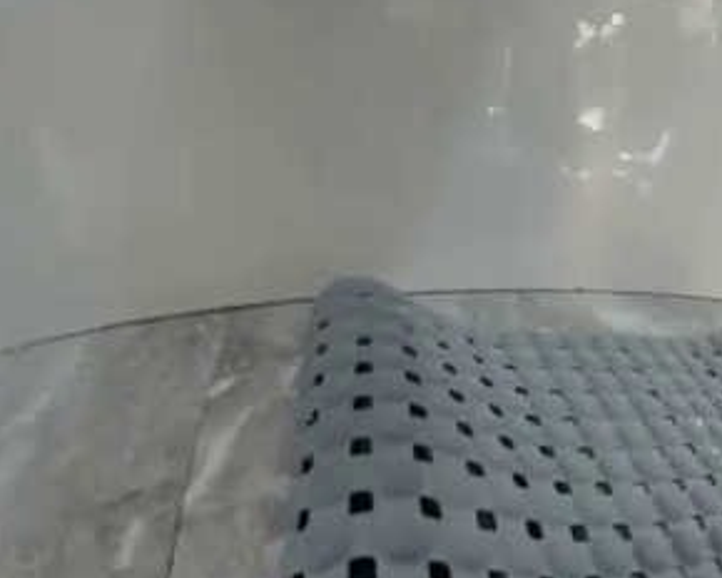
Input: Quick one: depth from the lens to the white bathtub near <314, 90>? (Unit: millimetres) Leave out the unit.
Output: 289
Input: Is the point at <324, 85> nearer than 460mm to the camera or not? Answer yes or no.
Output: Yes.
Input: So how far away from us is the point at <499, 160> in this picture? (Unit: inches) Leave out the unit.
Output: 12.1
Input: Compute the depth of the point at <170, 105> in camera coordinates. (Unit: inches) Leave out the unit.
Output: 11.5
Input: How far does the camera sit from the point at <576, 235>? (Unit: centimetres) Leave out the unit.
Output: 34.0
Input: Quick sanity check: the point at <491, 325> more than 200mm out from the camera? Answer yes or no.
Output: Yes.
